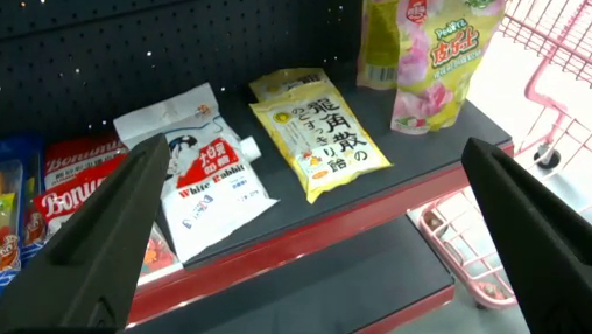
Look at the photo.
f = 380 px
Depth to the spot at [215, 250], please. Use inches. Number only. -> 17.8
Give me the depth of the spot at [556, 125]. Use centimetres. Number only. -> 111.0
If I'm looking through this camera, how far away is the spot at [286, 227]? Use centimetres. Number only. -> 47.7
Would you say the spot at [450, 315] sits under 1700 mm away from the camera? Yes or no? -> yes
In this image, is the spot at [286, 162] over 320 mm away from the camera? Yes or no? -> yes
